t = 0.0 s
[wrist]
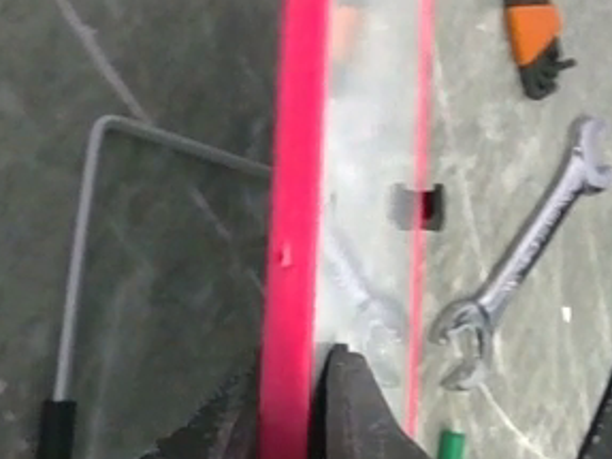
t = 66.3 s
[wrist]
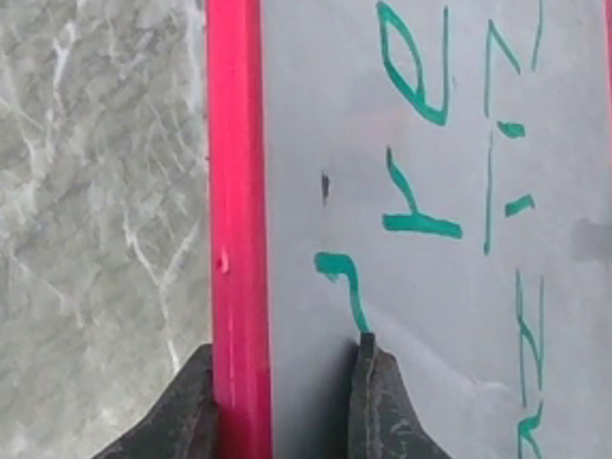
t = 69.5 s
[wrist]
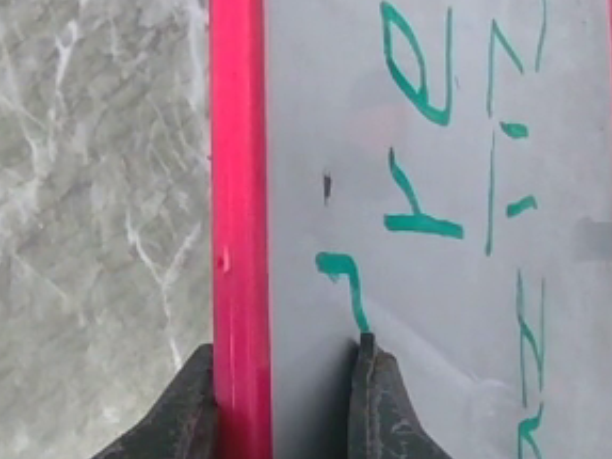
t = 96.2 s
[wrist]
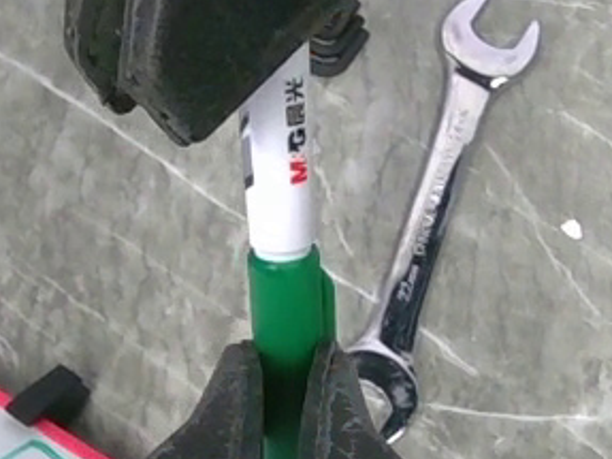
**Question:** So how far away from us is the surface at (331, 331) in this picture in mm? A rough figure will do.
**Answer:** ~142 mm.

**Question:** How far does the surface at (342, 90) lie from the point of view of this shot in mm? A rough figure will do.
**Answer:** ~444 mm.

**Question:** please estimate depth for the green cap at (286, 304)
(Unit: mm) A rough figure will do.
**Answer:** ~135 mm.

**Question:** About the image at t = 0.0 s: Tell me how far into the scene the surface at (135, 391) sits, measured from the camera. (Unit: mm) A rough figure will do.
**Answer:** ~318 mm.

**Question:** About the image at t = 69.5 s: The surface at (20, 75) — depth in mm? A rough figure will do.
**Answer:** ~381 mm.

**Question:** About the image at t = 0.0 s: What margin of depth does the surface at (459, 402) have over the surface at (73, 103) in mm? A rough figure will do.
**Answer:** ~160 mm.

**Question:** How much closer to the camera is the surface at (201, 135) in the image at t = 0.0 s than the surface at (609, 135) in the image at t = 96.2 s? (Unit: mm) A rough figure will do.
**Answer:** 86 mm.

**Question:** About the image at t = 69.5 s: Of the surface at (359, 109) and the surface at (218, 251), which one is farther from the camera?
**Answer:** The surface at (359, 109).

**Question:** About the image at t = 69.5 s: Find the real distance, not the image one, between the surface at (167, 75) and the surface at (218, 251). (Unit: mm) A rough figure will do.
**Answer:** ~276 mm.

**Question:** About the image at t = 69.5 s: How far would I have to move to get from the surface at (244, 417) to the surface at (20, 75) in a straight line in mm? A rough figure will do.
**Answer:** ~301 mm.

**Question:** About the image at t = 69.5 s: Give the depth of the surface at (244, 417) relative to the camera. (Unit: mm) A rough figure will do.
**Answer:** ~113 mm.

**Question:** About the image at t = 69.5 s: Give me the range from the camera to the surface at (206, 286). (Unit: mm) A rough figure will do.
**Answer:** ~374 mm.

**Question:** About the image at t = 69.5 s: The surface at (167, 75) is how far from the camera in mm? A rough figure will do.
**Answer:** ~383 mm.

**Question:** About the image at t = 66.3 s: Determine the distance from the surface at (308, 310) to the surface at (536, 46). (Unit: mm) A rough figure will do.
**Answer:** ~158 mm.

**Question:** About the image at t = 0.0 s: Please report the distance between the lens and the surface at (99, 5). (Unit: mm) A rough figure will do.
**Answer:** ~314 mm.

